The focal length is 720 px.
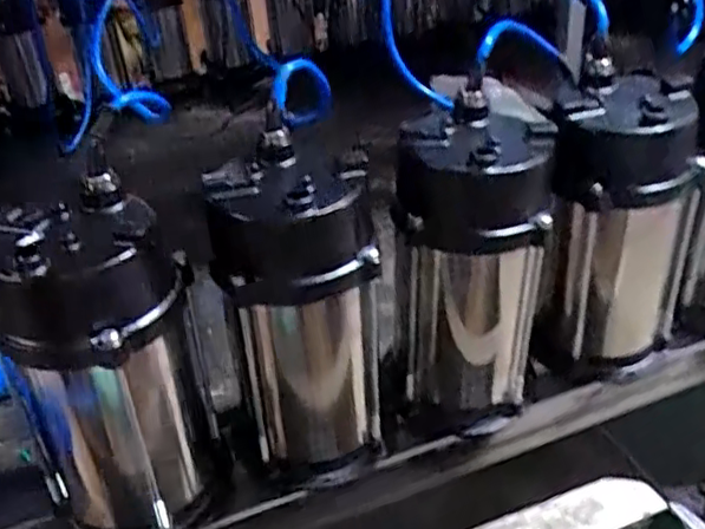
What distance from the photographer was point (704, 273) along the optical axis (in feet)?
2.268

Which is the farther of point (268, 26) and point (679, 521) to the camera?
point (268, 26)

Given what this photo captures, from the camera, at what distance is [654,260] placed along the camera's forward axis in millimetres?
614

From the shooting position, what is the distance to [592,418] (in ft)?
2.270

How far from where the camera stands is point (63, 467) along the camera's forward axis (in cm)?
53.4

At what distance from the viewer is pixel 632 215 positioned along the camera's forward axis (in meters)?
0.587

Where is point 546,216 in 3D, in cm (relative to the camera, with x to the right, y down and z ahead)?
(14.0, -3.5, 52.0)

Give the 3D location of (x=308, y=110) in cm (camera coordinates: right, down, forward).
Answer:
(-3.9, -13.8, 64.6)

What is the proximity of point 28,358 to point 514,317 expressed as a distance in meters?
0.360

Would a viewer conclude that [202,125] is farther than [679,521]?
Yes

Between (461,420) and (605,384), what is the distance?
14.9cm

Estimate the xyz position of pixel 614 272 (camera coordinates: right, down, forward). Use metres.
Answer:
(0.225, 0.007, 0.618)

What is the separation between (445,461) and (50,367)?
0.346 meters

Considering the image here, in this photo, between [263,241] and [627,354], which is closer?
[263,241]

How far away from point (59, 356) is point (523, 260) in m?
0.330

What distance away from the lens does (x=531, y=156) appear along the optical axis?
0.514 meters

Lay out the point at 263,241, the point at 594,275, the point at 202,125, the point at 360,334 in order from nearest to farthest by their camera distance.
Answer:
the point at 263,241 → the point at 360,334 → the point at 594,275 → the point at 202,125

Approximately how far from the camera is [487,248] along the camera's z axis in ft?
1.717

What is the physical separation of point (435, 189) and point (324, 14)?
101.0cm

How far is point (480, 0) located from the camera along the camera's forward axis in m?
1.451

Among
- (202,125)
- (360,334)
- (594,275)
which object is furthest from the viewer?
(202,125)

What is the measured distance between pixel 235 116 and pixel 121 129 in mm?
193

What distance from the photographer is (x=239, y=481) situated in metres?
0.584
